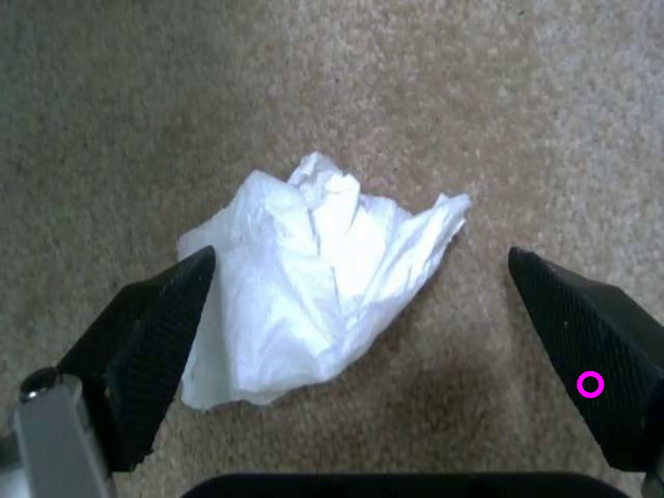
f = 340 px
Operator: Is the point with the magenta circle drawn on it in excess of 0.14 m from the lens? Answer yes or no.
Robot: No.
